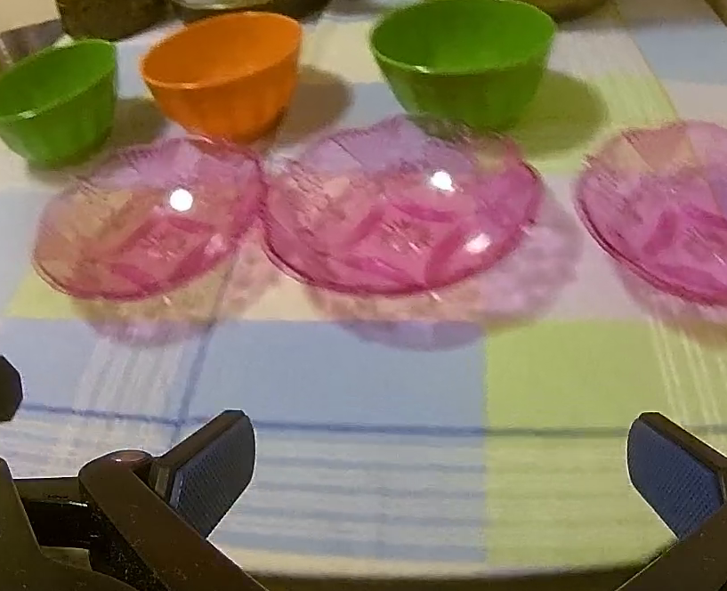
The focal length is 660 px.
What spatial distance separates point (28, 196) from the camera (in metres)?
0.559

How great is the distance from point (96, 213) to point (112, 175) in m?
0.034

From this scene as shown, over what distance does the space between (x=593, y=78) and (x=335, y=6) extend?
34.5 cm

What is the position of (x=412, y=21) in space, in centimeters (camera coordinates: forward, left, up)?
(53.7, -3.9, 23.4)

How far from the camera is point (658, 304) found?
37.0cm

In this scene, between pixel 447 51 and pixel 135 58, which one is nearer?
pixel 447 51

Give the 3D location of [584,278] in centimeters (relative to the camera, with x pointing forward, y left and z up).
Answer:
(39.4, -13.5, 1.0)

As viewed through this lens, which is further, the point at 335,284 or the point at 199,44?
the point at 199,44

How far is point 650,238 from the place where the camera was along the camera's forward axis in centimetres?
40.5

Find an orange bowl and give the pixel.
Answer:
(225, 73)

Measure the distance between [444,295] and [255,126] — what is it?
252 millimetres

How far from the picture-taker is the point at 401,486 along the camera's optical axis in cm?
31.9

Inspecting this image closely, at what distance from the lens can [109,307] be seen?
44.2cm

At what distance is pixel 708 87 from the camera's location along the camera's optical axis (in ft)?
1.737

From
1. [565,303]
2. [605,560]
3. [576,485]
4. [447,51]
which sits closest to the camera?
[605,560]

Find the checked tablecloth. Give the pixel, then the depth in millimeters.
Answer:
[352, 384], 367 millimeters

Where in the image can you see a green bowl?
[52,100]

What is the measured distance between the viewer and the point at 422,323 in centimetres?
38.9

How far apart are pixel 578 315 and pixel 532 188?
0.084 metres

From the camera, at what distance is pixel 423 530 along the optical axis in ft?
0.986
